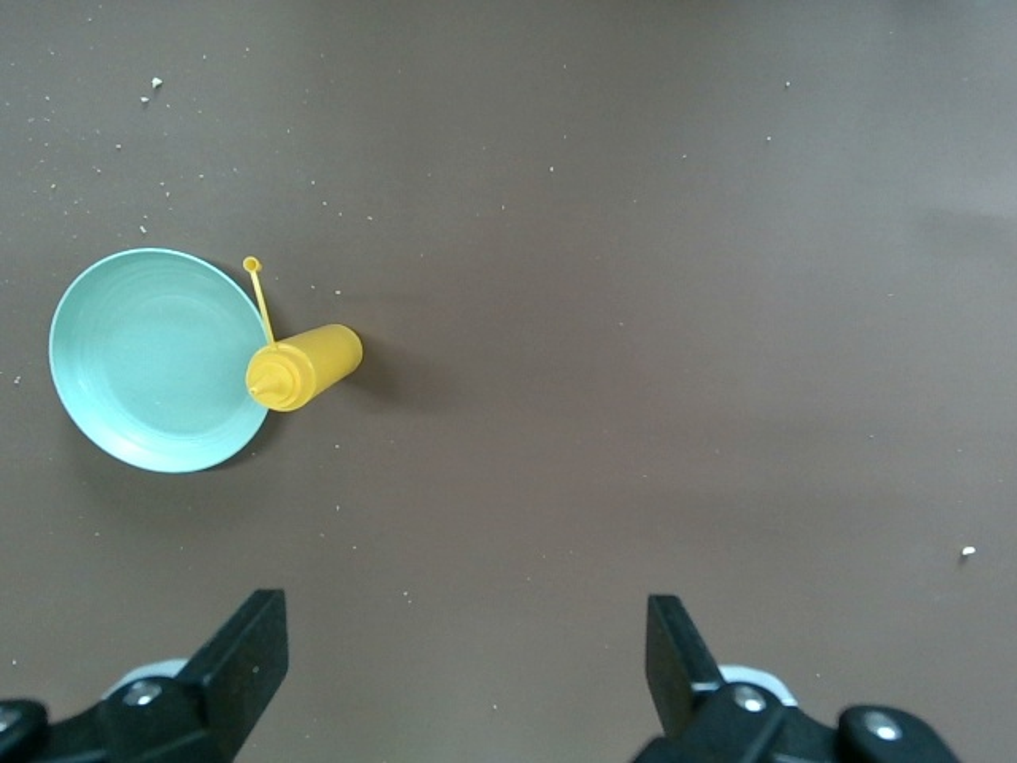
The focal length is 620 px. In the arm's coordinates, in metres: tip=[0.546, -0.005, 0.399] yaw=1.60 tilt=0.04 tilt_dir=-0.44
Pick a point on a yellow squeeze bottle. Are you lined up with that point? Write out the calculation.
Yellow squeeze bottle: pixel (294, 369)
Going straight down, the gripper lands at: (504, 384)
Gap right in the image ≈ -0.133 m
Gap up in the image ≈ 0.035 m
Image right, in the arm's axes = (cos(yaw), sin(yaw)) = (cos(1.60), sin(1.60)) = (-0.029, 1.000)
Image up, in the arm's axes = (-sin(yaw), cos(yaw)) = (-1.000, -0.029)
Move = gap right × image right + gap up × image up = -0.133 × (-0.029, 1.000) + 0.035 × (-1.000, -0.029) = (-0.031, -0.134) m
Target = tip + move = (0.546, -0.005) + (-0.031, -0.134) = (0.515, -0.139) m
Distance to move = √((-0.031)² + (-0.134)²) = 0.138 m
Lined up (within 0.02 m)? 0.138 ≥ 0.02, so no
